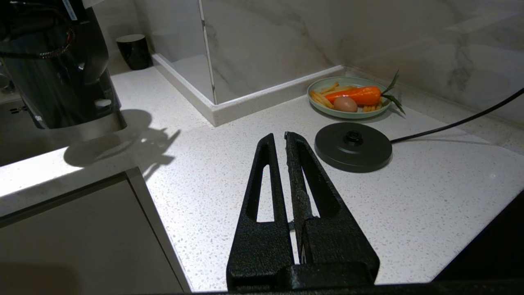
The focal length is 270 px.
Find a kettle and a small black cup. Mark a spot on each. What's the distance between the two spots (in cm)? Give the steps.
Kettle: at (82, 90), depth ≈ 45.0 cm
Small black cup: at (132, 51), depth ≈ 85.7 cm
Gap in the image plane ≈ 24.6 cm
Depth gap = 85.7 - 45.0 = 40.7 cm
Distance = √(gap in the image plane² + depth gap²) = √(24.6² + 40.7²) = 47.6 cm
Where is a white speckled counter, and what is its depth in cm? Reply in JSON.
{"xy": [204, 172], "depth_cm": 47.7}
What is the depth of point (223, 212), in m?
0.402
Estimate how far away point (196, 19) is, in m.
0.496
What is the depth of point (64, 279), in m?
0.611
